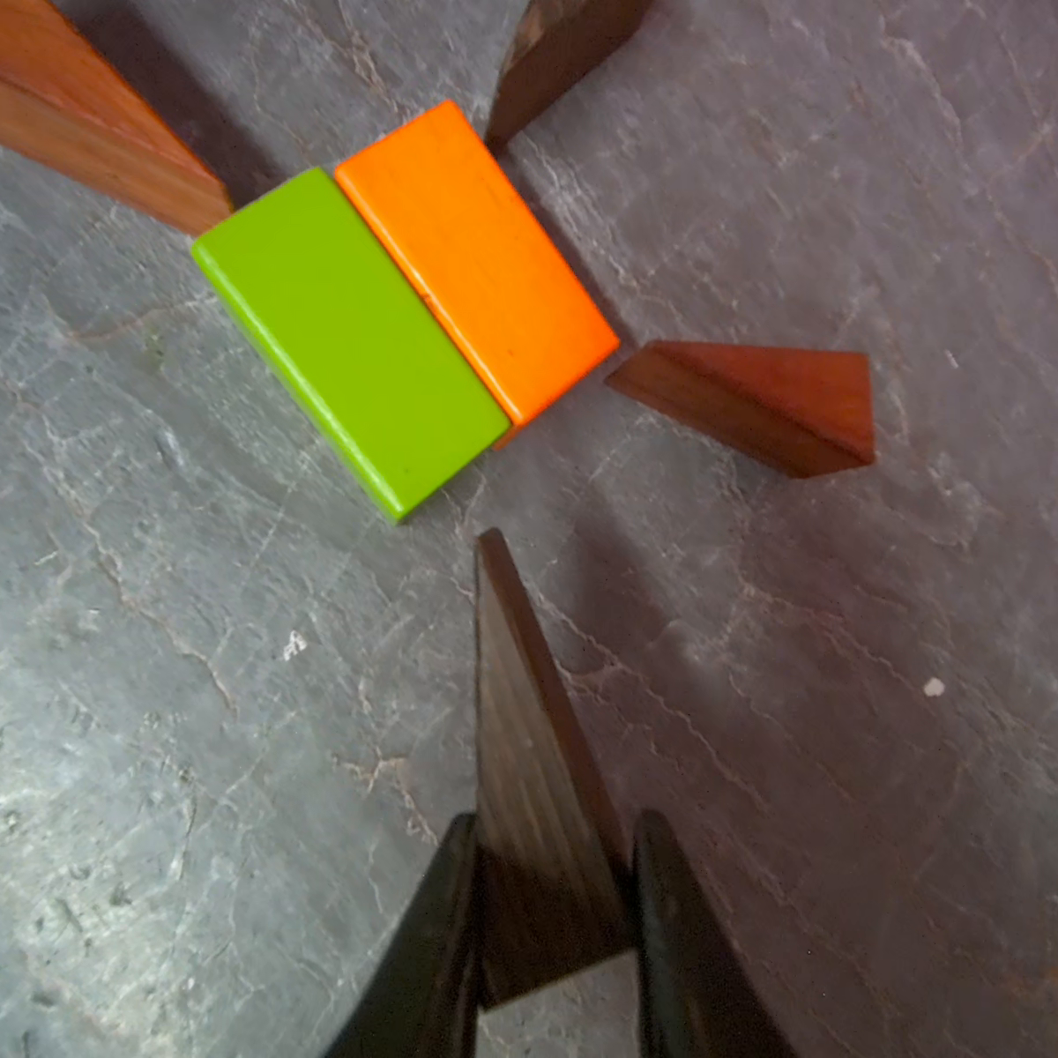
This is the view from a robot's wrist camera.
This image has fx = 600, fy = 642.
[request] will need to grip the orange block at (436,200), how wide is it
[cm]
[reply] 2.9 cm
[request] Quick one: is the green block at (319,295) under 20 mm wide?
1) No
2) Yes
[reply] 1
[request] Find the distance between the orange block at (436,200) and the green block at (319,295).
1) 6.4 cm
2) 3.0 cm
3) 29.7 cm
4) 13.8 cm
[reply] 2
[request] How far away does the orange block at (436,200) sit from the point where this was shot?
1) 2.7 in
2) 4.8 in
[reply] 2
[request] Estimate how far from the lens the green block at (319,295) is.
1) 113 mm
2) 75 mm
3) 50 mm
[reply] 1
